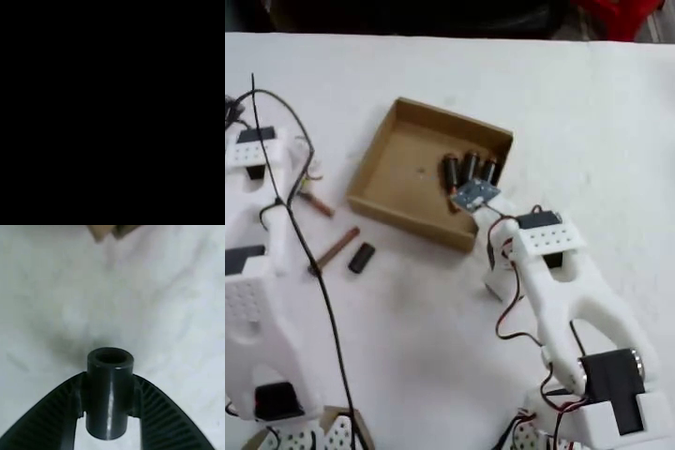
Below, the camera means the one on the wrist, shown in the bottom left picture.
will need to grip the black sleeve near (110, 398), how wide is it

0.02 m or so.

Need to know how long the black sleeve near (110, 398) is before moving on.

It's about 0.04 m long.

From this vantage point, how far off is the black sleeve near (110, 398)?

I'd estimate 0.12 m.

